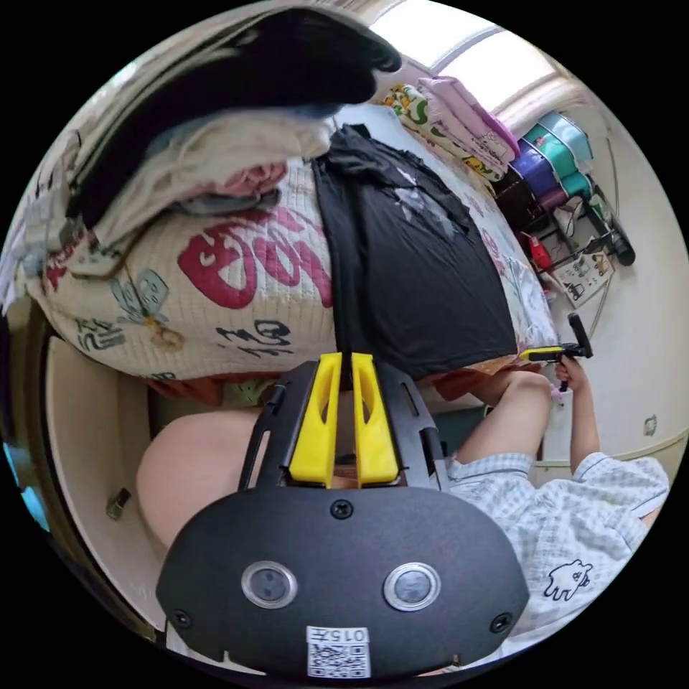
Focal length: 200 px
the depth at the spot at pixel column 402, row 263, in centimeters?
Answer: About 32 cm
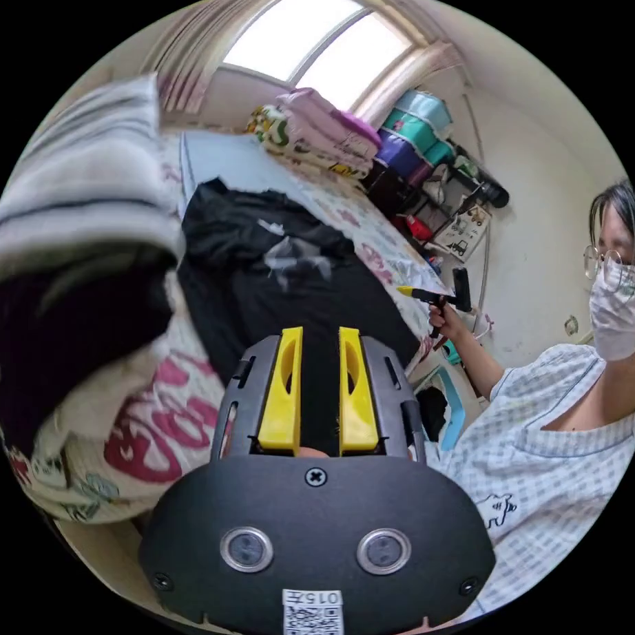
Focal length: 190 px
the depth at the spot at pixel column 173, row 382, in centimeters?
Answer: About 23 cm
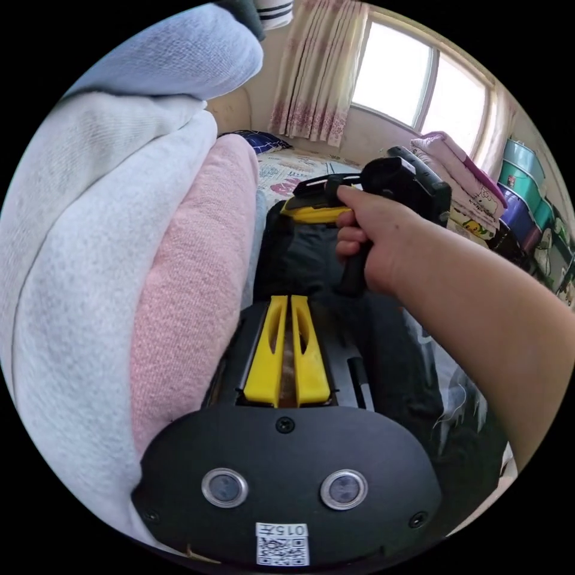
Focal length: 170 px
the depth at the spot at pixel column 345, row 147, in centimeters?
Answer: About 128 cm
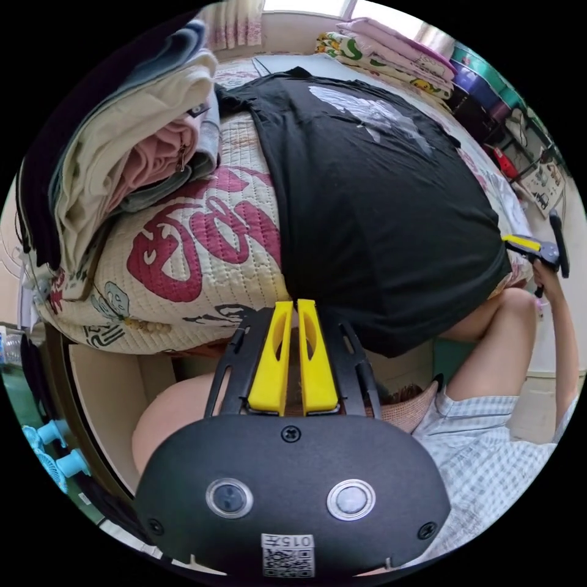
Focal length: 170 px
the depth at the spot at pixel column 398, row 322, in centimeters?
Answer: About 17 cm
